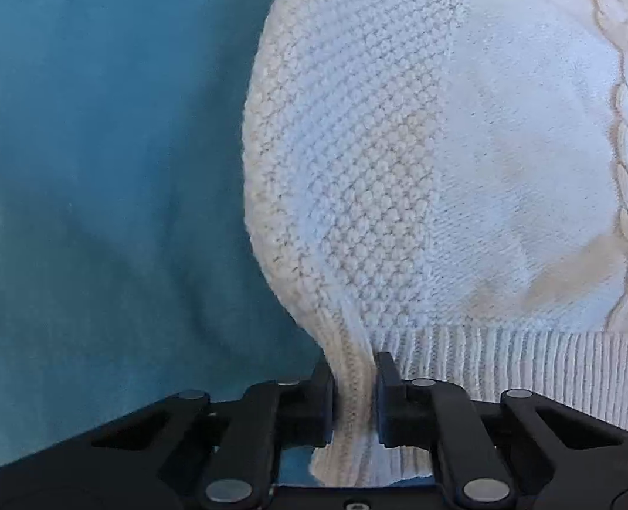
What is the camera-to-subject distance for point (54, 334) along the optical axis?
0.480ft

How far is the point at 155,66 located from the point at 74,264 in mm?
92

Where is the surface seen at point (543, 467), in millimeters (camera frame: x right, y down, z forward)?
(40, 38, 62)

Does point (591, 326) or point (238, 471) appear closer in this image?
point (238, 471)

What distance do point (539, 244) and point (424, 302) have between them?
68 millimetres

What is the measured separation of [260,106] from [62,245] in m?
0.096

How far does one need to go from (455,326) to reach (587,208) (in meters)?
0.100

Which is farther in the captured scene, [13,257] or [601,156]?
[601,156]

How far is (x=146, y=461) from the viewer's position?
2.63 inches

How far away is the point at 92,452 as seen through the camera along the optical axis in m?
0.067

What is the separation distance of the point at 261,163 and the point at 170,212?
0.178ft

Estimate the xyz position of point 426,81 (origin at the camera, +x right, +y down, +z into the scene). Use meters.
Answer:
(0.044, -0.070, 0.161)

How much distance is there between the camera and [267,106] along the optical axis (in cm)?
13.1

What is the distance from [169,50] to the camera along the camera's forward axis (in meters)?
0.176

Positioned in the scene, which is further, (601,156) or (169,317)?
(601,156)

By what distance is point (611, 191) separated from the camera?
193mm

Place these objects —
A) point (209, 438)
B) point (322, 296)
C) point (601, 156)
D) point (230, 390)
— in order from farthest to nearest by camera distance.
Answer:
point (601, 156)
point (230, 390)
point (322, 296)
point (209, 438)

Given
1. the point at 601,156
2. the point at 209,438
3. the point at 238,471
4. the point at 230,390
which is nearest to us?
the point at 238,471

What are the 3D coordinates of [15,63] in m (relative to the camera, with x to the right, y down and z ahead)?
(-0.150, -0.094, 0.162)

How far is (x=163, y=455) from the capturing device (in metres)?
0.070

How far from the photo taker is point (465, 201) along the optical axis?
0.574 feet

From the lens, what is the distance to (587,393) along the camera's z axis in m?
0.172

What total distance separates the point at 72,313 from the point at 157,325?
36 millimetres
